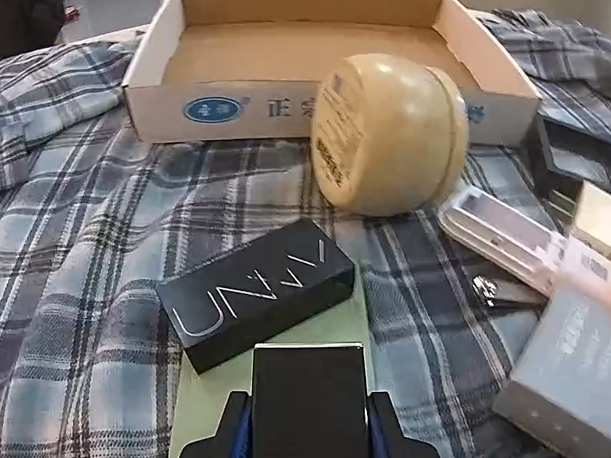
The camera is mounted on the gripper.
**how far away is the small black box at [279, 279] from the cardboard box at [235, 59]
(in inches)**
Roughly 9 inches in a straight line.

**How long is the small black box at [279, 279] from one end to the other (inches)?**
About 3 inches.

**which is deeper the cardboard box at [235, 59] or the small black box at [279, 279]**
The cardboard box, I'd say.

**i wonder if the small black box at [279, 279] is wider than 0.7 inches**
yes

